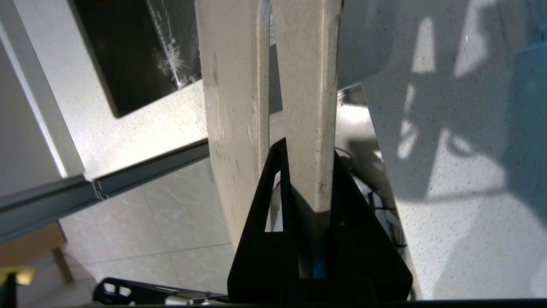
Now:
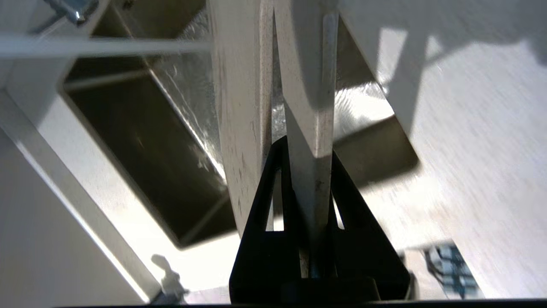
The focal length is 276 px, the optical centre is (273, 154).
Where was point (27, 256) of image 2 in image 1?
out of view
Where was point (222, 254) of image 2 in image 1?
[161, 120]
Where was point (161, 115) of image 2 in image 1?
[134, 12]
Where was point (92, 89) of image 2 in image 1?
out of view
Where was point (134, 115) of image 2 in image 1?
out of view
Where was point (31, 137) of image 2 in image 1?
out of view
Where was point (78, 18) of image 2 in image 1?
out of view
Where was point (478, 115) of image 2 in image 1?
out of view
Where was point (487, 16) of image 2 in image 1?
out of view
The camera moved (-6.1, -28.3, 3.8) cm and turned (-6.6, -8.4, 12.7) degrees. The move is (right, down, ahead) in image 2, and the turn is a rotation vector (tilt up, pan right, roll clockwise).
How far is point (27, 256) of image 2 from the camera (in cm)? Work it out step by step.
In image 1: out of view, so can't triangulate
Depth ≈ 57.4 cm
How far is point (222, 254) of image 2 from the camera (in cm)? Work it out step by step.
In image 1: (161, 120)
Lens distortion: small
With the camera's turn undone = (161, 120) rotated by (6.6, 8.4, -12.7) degrees = (196, 110)
Parallax in y = 110 - 254 = -144 px
Pixels from centre = 110 - 154 = -44 px
Depth = (focal length * move down - pixels from centre * move ahead) / parallax = (276 * (-28.3) - (-44) * 3.8) / (-144) = (-7810.8 - (-167.2)) / (-144) = -7643.6 / (-144) = 53.1 cm
